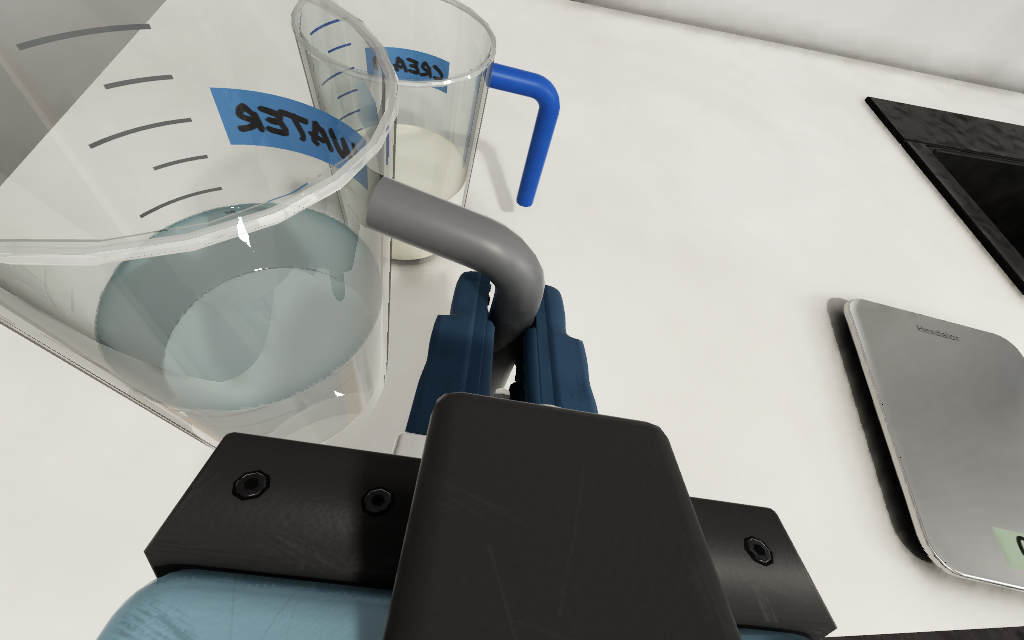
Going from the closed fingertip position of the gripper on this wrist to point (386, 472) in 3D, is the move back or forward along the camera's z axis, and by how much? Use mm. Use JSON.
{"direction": "back", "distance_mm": 90}

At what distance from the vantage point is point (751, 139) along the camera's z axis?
0.546m

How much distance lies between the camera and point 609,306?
358 mm

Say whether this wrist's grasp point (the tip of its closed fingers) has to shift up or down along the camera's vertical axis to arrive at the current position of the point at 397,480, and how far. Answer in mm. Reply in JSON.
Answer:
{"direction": "down", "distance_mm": 28}

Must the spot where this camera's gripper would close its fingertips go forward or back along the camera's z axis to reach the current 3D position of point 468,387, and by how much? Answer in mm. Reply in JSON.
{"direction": "back", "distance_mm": 56}

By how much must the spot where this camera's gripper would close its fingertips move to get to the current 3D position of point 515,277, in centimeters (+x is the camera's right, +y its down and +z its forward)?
(0.4, -0.8, -4.7)

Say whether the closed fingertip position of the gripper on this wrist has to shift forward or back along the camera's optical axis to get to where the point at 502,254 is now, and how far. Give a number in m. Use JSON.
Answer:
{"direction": "back", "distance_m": 0.051}

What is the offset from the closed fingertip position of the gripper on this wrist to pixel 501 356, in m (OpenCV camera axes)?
(-0.001, 0.015, -0.015)

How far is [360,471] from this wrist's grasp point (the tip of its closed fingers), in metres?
0.097

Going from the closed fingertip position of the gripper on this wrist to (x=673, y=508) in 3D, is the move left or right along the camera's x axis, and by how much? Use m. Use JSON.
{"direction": "right", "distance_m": 0.021}

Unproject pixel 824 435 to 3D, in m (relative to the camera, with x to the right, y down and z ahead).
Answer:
(0.234, 0.087, 0.329)

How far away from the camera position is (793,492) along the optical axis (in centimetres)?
29.9

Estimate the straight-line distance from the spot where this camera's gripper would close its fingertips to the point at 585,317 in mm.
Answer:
199

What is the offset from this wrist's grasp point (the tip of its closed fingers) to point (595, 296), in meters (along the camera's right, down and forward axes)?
(0.072, -0.016, 0.203)

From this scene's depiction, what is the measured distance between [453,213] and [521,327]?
0.039 metres

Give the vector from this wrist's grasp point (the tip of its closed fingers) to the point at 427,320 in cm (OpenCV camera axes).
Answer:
(-5.9, 0.4, 16.1)

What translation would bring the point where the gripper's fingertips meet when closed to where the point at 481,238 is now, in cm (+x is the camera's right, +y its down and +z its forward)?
(-0.5, -1.7, -5.2)

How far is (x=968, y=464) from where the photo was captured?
1.038ft
